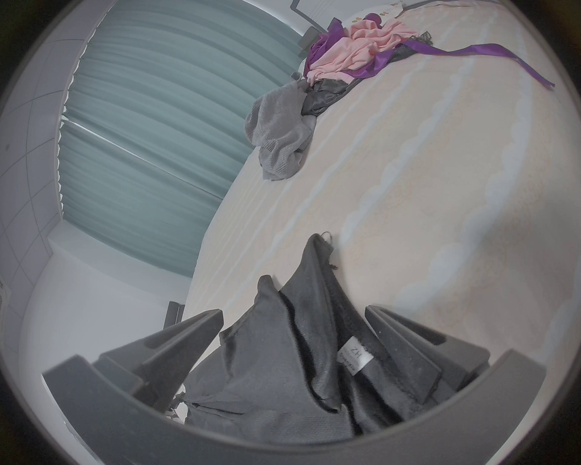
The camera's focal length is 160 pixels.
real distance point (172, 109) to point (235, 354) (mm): 1815
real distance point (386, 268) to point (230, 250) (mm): 391
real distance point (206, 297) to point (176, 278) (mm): 2264
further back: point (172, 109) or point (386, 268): point (172, 109)
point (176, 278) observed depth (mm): 2076
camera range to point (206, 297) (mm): 462
